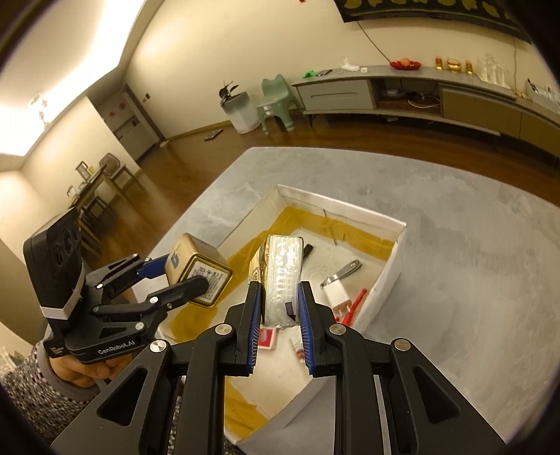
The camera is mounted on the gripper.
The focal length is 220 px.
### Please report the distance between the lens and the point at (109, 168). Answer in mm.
3076 millimetres

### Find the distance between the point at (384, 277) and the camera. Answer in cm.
19.8 centimetres

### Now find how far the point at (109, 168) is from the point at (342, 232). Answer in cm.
447.2 centimetres

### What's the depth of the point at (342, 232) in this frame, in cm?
32.6 centimetres

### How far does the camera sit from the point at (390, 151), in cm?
118.7 centimetres

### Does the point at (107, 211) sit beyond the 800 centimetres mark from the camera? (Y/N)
N

